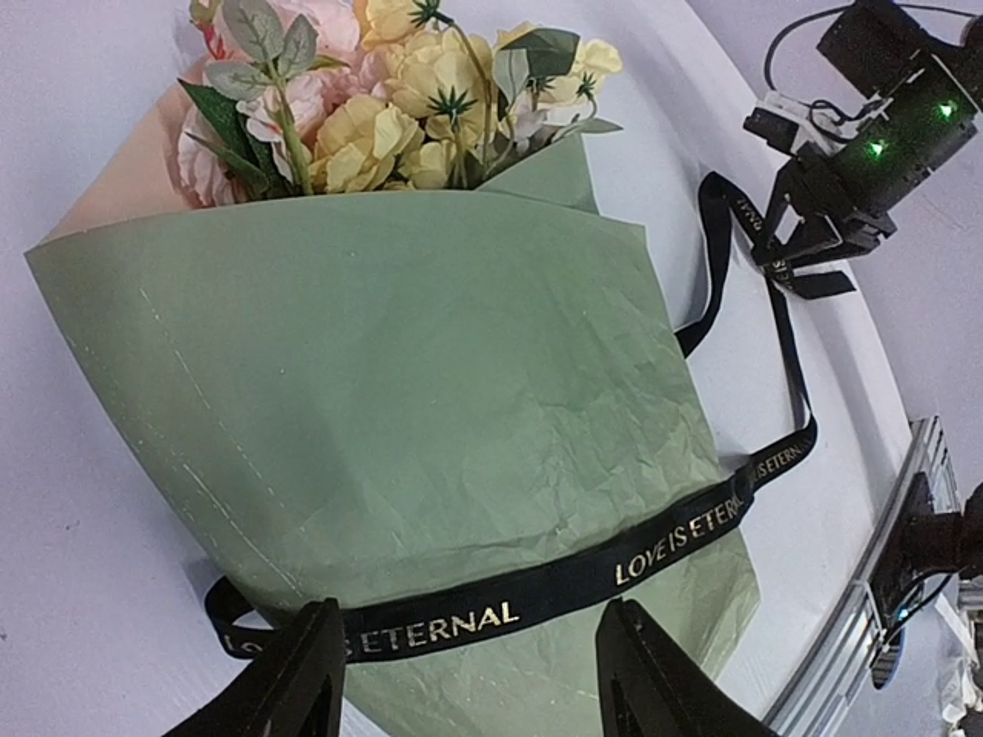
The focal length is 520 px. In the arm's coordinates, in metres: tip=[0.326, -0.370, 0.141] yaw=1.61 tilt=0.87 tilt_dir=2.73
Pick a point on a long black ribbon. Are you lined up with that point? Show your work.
Long black ribbon: at (510, 602)
Going straight down, the gripper lands at: (358, 575)
Error right in the image ≈ 0.059 m
Error up in the image ≈ -0.012 m
Image right, in the arm's axes = (cos(yaw), sin(yaw)) = (cos(1.61), sin(1.61)) = (-0.039, 0.999)
Image up, in the arm's axes = (-sin(yaw), cos(yaw)) = (-0.999, -0.039)
Move = error right × image right + error up × image up = 0.059 × (-0.039, 0.999) + (-0.012) × (-0.999, -0.039) = (0.010, 0.059) m
Goal = tip + move = (0.326, -0.370) + (0.010, 0.059) = (0.336, -0.311) m
Distance to move = √(0.010² + 0.059²) = 0.060 m
Lined up (within 0.02 m)? 0.060 ≥ 0.02, so no
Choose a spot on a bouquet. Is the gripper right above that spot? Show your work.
Bouquet: at (407, 392)
Going straight down, the gripper lands at: (358, 575)
Error right in the image ≈ 0.013 m
Error up in the image ≈ 0.067 m
Image right, in the arm's axes = (cos(yaw), sin(yaw)) = (cos(1.61), sin(1.61)) = (-0.039, 0.999)
Image up, in the arm's axes = (-sin(yaw), cos(yaw)) = (-0.999, -0.039)
Move = error right × image right + error up × image up = 0.013 × (-0.039, 0.999) + 0.067 × (-0.999, -0.039) = (-0.067, 0.010) m
Goal = tip + move = (0.326, -0.370) + (-0.067, 0.010) = (0.259, -0.360) m
Distance to move = √((-0.067)² + 0.010²) = 0.068 m
Lined up (within 0.02 m)? 0.068 ≥ 0.02, so no
